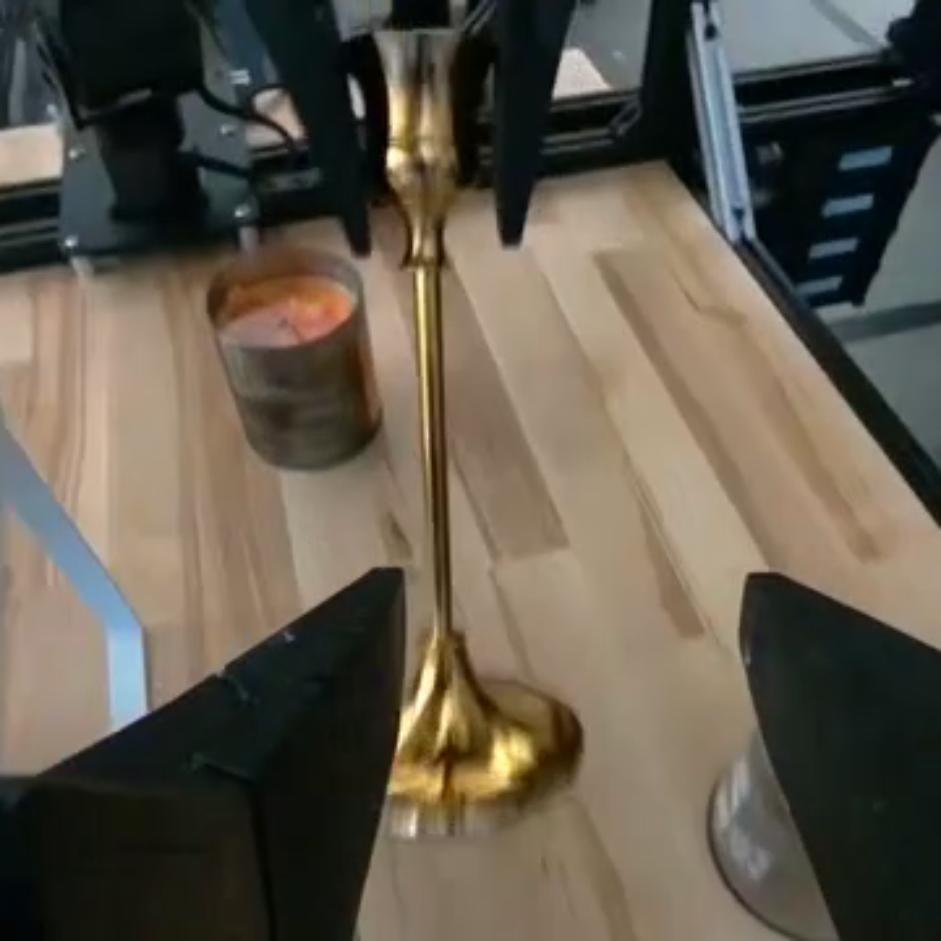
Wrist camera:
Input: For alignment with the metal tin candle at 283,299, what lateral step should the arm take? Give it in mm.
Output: 122 left
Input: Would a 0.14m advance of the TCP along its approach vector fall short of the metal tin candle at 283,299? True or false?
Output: true
